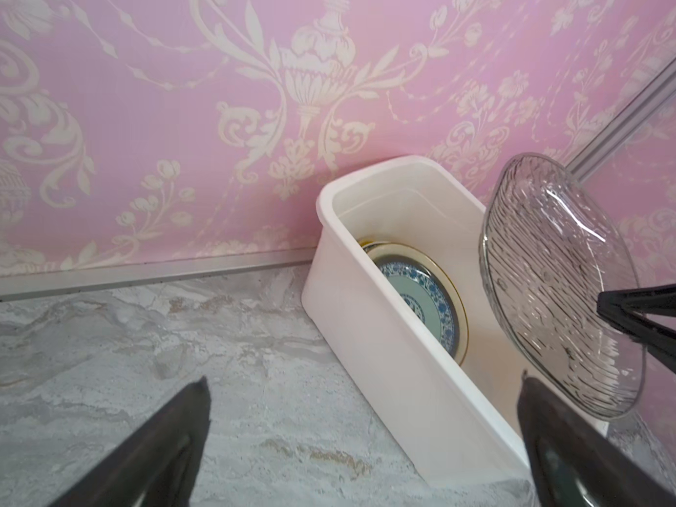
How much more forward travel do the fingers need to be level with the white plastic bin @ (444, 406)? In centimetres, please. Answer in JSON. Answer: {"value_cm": 12.5}
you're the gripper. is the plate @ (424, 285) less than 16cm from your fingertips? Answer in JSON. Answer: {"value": false}
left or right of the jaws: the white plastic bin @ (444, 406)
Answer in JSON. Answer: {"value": "right"}
